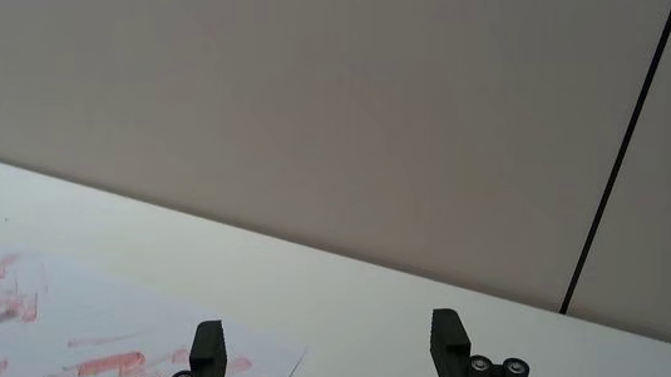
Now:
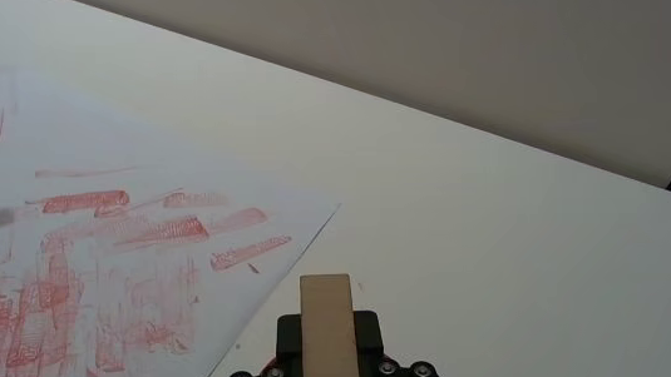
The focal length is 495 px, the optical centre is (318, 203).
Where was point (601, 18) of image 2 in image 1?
[487, 189]
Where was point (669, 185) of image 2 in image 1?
[561, 309]
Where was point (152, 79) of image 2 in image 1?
[153, 253]
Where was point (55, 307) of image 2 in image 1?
out of view
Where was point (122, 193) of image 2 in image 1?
[138, 354]
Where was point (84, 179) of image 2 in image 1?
[108, 345]
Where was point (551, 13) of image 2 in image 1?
[452, 187]
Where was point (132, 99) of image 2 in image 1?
[138, 272]
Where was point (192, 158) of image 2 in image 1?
[190, 319]
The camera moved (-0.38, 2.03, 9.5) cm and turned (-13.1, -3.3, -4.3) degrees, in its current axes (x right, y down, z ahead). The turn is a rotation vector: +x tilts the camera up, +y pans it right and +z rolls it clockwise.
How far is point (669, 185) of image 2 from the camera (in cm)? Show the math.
Match in image 1: (561, 309)
Lens distortion: small
Without the rotation = (561, 309) rotated by (13.1, 3.3, 4.3) degrees = (586, 215)
Disparity in x = 586 - 669 = -83 px
Pixels from centre = 586 - 318 = 268 px
Depth = (focal length * move right - pixels from centre * move ahead) / disparity = (495 * (-0.38) - 268 * 9.5) / (-83) = (-188.1 - 2546) / (-83) = -2734.1 / (-83) = 32.9 cm
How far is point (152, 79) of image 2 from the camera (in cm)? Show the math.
Match in image 1: (153, 253)
Lens distortion: small
Without the rotation = (153, 253) rotated by (13.1, 3.3, 4.3) degrees = (184, 128)
Disparity in y = 128 - 79 = 49 px
Pixels from centre = 128 - 203 = -75 px
Depth = (focal length * move down - pixels from centre * move ahead) / disparity = (495 * 2.03 - (-75) * 9.5) / 49 = (1004.85 - (-712.5)) / 49 = 1717.35 / 49 = 35.0 cm
